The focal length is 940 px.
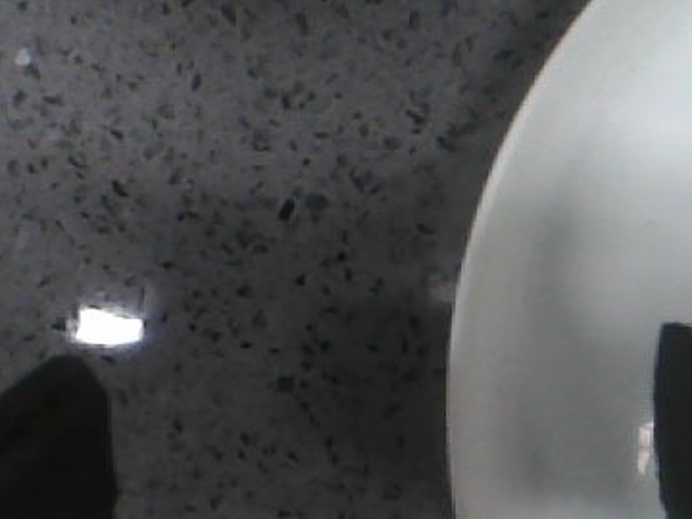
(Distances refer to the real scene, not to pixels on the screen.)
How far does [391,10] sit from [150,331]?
65 mm

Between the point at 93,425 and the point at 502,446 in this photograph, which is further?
the point at 502,446

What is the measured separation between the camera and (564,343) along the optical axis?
0.507 feet

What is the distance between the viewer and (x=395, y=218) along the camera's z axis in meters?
0.154

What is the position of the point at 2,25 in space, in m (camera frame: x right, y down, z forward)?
(-0.055, -0.038, 0.152)

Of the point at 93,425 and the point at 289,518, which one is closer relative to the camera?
the point at 93,425

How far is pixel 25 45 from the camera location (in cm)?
15.2

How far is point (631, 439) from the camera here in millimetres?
155

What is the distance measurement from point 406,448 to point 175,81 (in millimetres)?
71

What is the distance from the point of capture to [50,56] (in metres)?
0.152

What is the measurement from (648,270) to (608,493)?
0.037 metres

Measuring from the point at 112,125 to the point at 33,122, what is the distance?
0.49 inches

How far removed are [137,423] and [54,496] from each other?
0.061 m

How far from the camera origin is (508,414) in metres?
0.153

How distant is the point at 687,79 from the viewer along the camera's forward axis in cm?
14.9

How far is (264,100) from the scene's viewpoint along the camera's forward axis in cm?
15.2

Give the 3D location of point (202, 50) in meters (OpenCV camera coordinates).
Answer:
(-0.023, -0.034, 0.152)

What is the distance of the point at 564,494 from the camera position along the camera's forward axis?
15.4 centimetres

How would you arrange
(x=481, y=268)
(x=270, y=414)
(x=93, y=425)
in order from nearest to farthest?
(x=93, y=425), (x=481, y=268), (x=270, y=414)

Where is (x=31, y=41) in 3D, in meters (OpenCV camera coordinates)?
(-0.050, -0.035, 0.152)

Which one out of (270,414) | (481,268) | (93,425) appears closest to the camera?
(93,425)

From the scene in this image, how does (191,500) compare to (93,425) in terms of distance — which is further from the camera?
(191,500)
